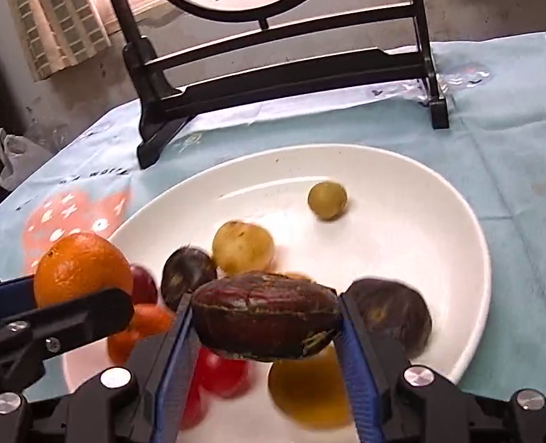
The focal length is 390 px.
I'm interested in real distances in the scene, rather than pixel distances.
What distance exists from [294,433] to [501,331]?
114 mm

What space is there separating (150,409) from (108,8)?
1330 mm

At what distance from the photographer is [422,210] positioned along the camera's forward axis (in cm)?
23.3

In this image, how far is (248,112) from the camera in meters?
0.492

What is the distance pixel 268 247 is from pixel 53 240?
26.1 cm

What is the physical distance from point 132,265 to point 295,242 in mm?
109

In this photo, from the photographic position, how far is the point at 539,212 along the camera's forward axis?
207mm

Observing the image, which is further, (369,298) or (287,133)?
(287,133)

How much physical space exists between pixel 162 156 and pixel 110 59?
923 millimetres

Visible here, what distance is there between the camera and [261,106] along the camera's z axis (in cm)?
49.8

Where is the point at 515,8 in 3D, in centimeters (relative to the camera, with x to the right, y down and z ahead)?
(63.0, -54.2, 73.8)

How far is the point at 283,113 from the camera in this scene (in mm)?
456

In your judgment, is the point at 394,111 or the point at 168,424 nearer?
the point at 168,424

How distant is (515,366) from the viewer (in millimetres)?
148

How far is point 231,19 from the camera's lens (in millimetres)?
397

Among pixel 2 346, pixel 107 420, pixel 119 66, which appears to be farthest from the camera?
pixel 119 66

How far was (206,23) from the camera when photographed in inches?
39.38

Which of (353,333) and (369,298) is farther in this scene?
(369,298)

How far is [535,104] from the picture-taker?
0.998 ft

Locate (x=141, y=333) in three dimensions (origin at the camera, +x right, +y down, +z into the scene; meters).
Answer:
(-0.068, 0.059, 0.187)

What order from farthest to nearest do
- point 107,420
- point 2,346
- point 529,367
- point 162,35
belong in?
point 162,35 > point 529,367 > point 2,346 > point 107,420

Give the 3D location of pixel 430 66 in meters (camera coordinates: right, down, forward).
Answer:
(0.158, -0.154, 0.341)

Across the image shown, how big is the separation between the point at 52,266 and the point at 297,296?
0.346 feet
